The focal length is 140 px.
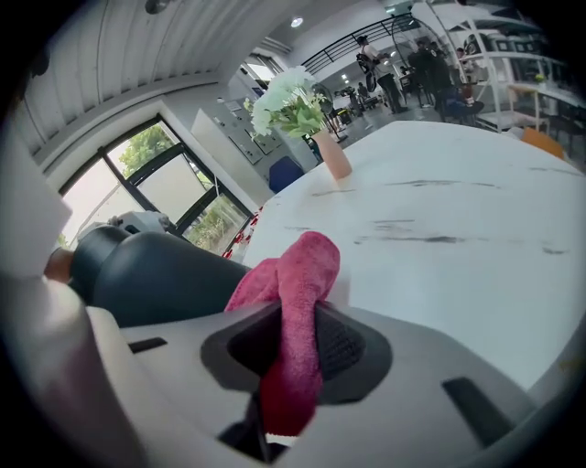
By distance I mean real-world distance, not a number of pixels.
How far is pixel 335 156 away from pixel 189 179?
2.164m

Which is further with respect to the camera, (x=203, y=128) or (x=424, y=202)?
(x=203, y=128)

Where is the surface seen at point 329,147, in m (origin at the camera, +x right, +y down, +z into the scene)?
(0.074, -0.204, 0.300)

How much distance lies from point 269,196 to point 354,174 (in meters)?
1.497

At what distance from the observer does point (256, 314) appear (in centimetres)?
7.4

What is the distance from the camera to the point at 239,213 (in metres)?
2.089

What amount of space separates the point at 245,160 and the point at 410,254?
1664 mm

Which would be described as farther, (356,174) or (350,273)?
(356,174)

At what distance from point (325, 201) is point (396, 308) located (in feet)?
0.842

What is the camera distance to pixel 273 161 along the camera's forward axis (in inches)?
66.06

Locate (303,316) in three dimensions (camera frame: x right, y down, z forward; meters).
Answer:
(0.003, 0.058, 0.086)

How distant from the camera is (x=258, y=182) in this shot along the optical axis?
5.152ft

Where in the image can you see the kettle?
[156,275]

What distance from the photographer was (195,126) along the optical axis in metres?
1.171

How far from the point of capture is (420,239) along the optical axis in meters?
0.127

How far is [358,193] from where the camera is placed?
10.17 inches

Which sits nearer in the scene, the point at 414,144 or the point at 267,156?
the point at 414,144

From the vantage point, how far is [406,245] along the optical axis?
134 mm
